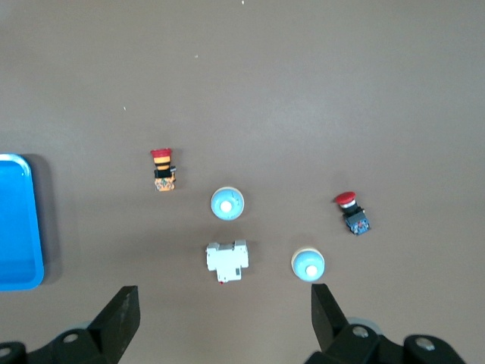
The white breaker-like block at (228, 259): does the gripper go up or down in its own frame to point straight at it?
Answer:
down
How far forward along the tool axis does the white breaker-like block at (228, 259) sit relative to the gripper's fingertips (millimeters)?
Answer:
376
